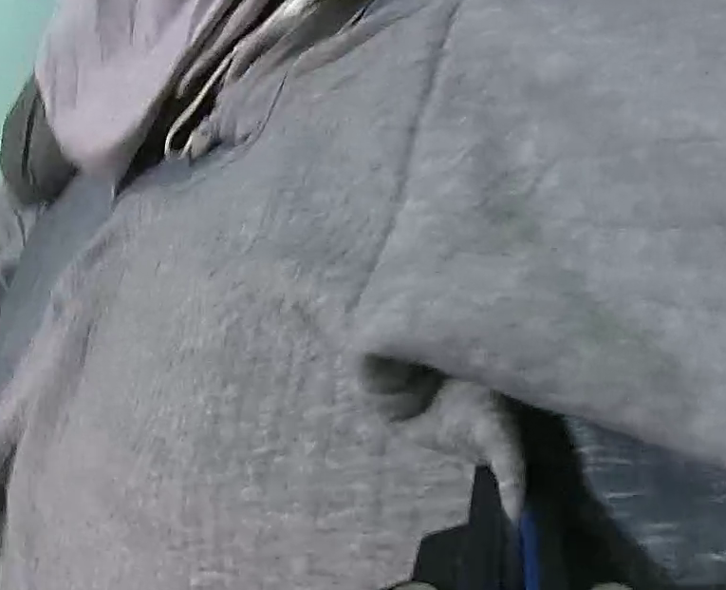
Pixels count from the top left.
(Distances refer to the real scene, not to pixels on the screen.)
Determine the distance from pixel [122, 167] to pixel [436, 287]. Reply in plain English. My estimate is 55.0 cm.
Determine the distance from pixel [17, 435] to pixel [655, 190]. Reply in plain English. My estimate is 50.3 cm.
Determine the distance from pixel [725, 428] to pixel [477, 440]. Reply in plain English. My estimate is 5.6 cm.
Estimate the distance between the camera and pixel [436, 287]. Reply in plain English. Looks like 14.5 cm.
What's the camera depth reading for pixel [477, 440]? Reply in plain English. 12.6 cm, roughly.
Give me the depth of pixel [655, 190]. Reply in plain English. Approximately 11.9 cm.
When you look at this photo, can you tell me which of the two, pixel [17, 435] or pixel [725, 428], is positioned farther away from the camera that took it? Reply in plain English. Pixel [17, 435], by depth.
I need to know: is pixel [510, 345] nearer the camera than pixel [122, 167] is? Yes
